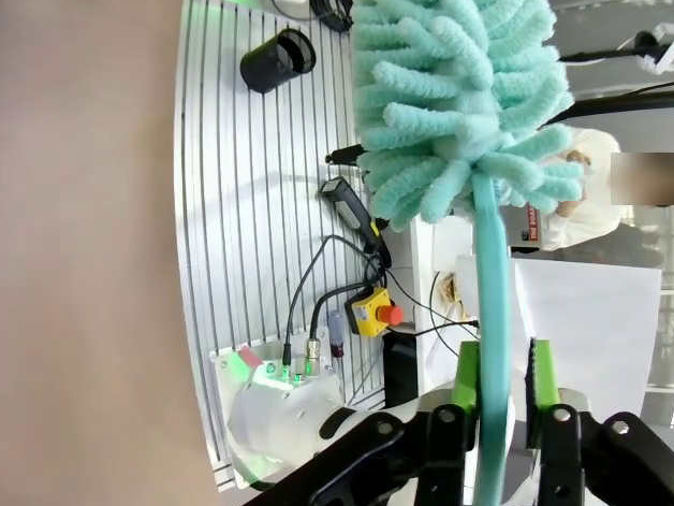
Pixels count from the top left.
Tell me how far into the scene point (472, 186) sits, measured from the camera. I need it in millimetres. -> 126 millimeters
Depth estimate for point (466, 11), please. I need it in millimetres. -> 114 millimeters
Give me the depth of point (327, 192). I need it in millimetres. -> 586 millimeters
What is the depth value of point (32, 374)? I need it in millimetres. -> 260 millimeters
